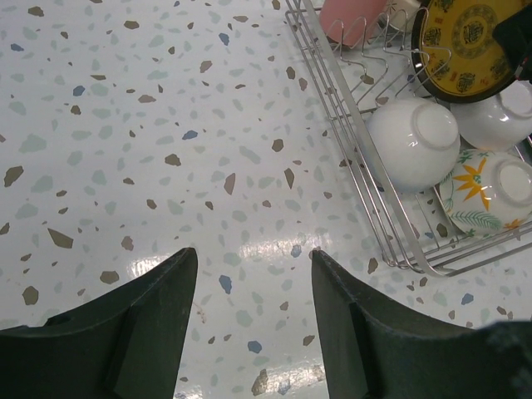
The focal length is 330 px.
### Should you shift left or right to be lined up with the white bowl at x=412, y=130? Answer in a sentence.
The side of the gripper that the white bowl at x=412, y=130 is on is the right.

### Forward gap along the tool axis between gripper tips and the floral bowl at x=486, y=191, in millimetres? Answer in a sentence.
Along the tool axis, the floral bowl at x=486, y=191 sits beyond the tool tip by 169 mm.

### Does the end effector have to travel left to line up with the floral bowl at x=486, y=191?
no

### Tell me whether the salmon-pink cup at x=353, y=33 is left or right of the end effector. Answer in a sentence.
To grasp the salmon-pink cup at x=353, y=33, the jaws have to slide right.

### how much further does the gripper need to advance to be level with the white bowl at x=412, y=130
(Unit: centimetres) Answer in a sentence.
Along the tool axis, the white bowl at x=412, y=130 sits beyond the tool tip by 20.5 cm.

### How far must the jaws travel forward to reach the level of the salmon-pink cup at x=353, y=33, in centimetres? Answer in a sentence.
Moving straight along its axis, the tool tip reaches the level of the salmon-pink cup at x=353, y=33 after 36.5 cm.

